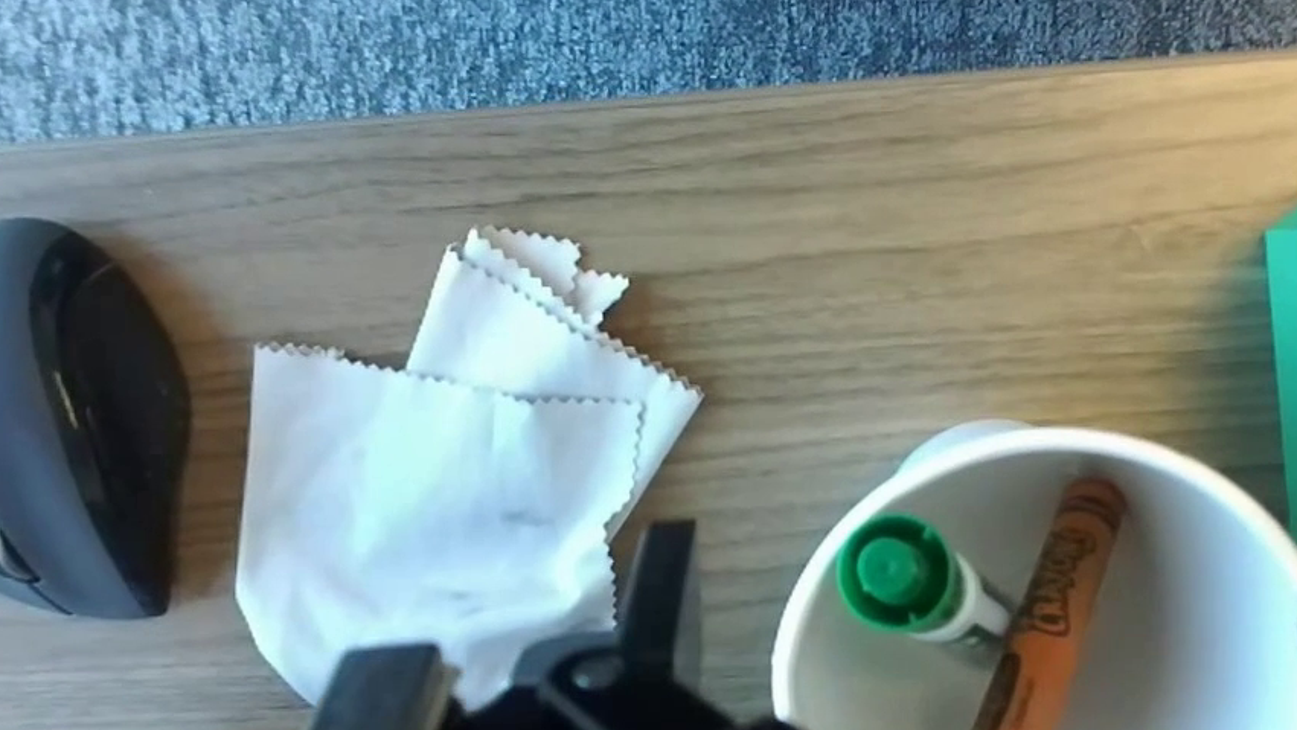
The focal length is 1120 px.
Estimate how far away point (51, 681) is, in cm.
32.2
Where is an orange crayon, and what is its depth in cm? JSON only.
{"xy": [1044, 639], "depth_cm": 22.3}
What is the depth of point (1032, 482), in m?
0.259
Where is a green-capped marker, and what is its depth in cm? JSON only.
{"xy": [893, 575], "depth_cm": 16.9}
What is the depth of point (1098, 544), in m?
0.246
